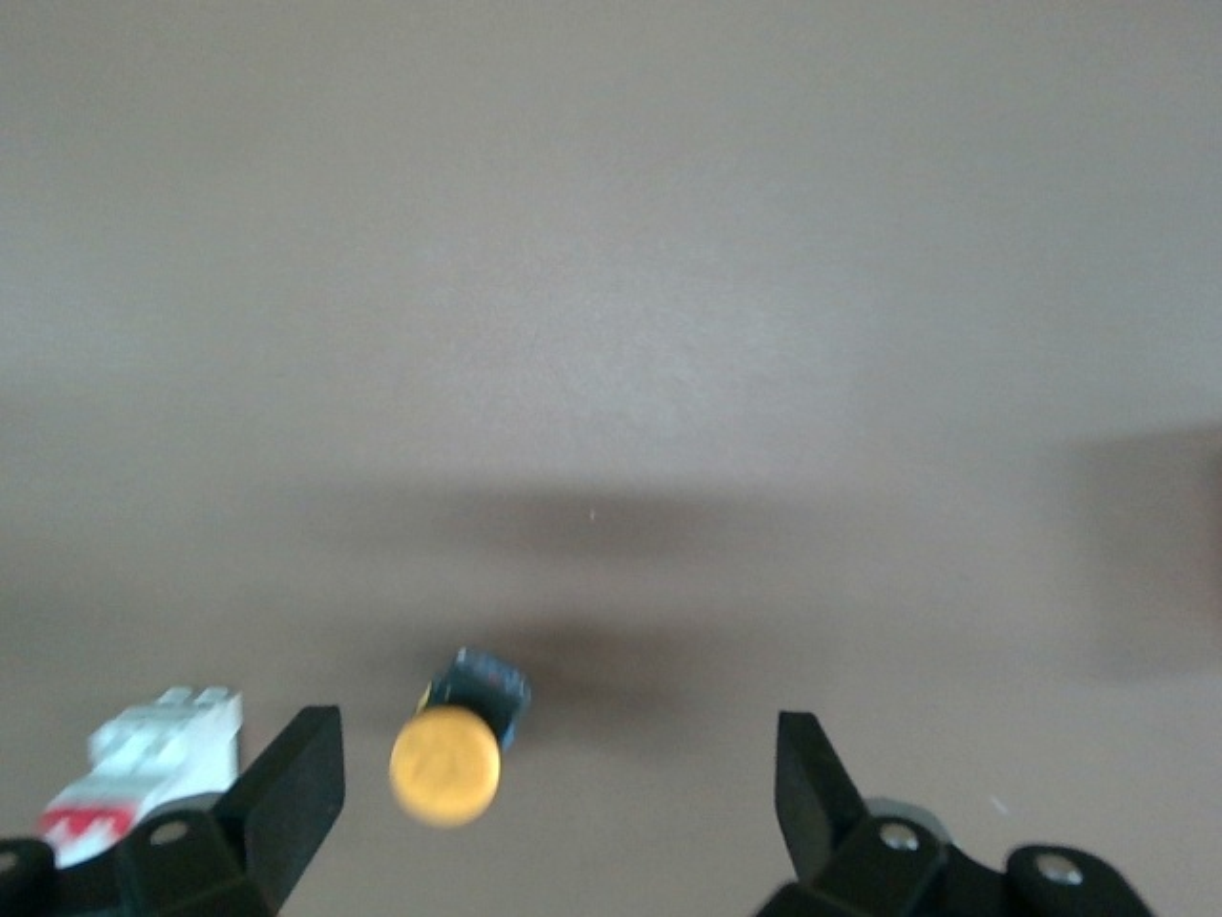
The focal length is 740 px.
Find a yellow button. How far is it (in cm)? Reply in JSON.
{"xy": [443, 755], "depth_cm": 25.8}
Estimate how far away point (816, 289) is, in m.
0.325
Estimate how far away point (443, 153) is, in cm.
32.3
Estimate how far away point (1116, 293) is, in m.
0.324
